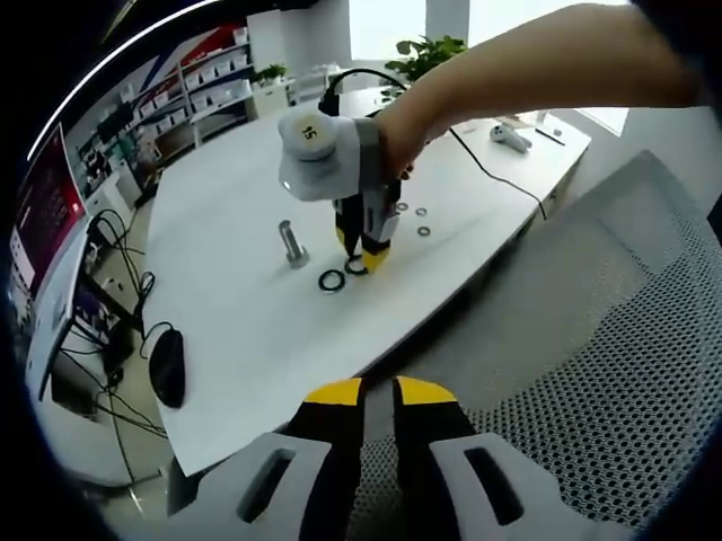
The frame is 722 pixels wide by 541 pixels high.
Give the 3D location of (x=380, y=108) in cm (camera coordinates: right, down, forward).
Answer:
(2.3, -66.2, 79.2)

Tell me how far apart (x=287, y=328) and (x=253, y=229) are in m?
0.21

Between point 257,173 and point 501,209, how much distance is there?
0.55m

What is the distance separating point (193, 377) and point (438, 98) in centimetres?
40.0

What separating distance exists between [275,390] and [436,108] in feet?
1.01

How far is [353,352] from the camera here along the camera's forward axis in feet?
0.81

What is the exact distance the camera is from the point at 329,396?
0.09m

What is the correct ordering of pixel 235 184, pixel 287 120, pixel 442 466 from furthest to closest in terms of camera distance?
pixel 235 184
pixel 287 120
pixel 442 466

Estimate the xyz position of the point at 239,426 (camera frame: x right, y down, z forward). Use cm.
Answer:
(-15.0, 17.0, 19.3)

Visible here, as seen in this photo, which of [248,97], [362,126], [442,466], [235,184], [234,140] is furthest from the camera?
[248,97]

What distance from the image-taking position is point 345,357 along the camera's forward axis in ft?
0.80

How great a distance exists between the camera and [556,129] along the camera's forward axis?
2.819 feet

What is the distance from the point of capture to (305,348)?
0.25 meters

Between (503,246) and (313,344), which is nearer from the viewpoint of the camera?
(313,344)

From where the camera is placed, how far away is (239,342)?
0.26 m

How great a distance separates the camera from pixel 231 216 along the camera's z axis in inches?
15.90

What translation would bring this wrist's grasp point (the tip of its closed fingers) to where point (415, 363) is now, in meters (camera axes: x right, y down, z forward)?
(0.046, 0.046, 0.117)

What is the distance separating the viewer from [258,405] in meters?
0.21

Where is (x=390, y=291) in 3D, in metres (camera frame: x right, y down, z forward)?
(0.019, 0.021, 0.293)

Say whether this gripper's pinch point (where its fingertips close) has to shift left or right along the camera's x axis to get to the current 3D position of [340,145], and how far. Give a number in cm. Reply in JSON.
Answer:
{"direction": "left", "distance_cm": 2.2}

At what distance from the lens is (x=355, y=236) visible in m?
0.29

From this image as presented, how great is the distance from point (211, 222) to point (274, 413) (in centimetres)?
39.4

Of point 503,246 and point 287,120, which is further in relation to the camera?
point 503,246

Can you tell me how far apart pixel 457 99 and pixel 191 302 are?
16.55 inches

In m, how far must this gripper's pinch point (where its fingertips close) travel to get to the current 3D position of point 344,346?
0.14

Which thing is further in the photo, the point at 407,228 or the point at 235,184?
the point at 235,184

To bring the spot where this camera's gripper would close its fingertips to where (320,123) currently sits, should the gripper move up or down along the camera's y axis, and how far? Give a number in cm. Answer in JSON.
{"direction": "up", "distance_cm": 14.7}
